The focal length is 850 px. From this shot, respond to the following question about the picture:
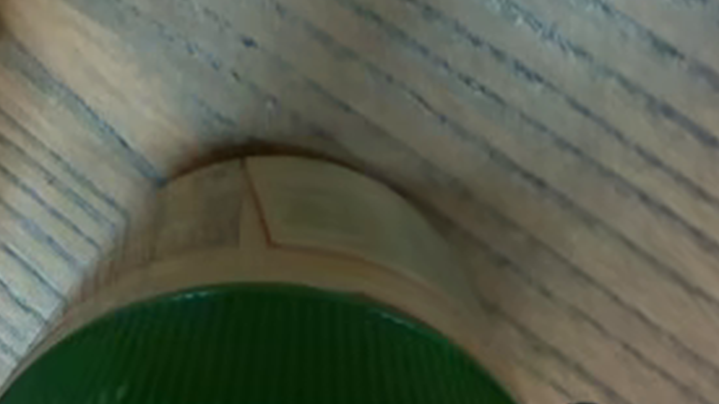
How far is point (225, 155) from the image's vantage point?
5.64 inches

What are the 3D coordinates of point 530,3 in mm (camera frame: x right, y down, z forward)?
(27, -32, 137)

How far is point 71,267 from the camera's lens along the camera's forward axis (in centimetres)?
14.8

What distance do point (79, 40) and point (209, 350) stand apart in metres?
0.085

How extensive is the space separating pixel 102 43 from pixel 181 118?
0.018 m

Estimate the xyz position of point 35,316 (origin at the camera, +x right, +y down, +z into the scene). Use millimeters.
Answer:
(-59, 21, 151)

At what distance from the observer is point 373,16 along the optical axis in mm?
137

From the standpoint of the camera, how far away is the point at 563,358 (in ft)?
0.506

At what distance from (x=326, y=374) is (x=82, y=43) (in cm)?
9.0

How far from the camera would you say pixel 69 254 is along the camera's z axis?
0.485ft

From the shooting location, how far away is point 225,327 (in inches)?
2.89

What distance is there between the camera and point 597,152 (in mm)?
144

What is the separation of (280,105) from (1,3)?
0.164ft

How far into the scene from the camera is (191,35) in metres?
0.137

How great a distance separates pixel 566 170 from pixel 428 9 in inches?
1.40

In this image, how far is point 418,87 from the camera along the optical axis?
140 mm

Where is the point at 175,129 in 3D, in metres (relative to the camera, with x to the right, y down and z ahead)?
(-0.032, -0.012, 0.142)

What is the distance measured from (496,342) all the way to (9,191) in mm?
89
